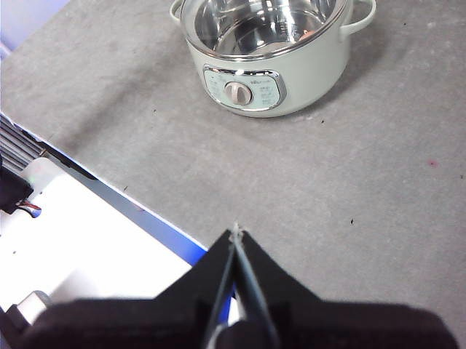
Operator: Does the knob @ (238, 92) come in wider than 0.09 m? Reply YES or NO.
Robot: NO.
Operator: Given the location of the pot @ (269, 56), what camera-frame translation (left/right, up/down, forward/back) would bring the knob @ (238, 92) to it?
Robot: 0.038 m right, 0.035 m up, 0.037 m back.
